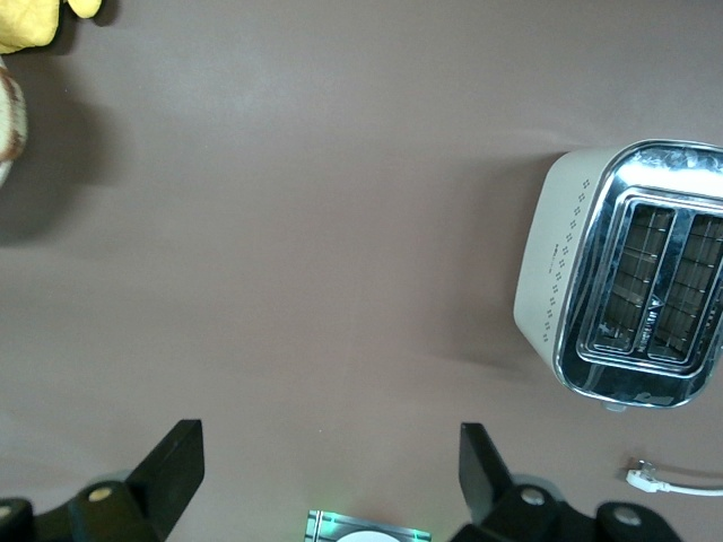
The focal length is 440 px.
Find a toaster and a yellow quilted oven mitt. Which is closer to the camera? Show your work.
Toaster: pixel (618, 294), depth ≈ 42.8 cm
Yellow quilted oven mitt: pixel (28, 22), depth ≈ 52.5 cm
Comparison: 42.8 < 52.5
Closer to the camera: toaster
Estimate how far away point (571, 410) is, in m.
0.619
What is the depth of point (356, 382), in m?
0.634
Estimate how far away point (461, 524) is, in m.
0.672
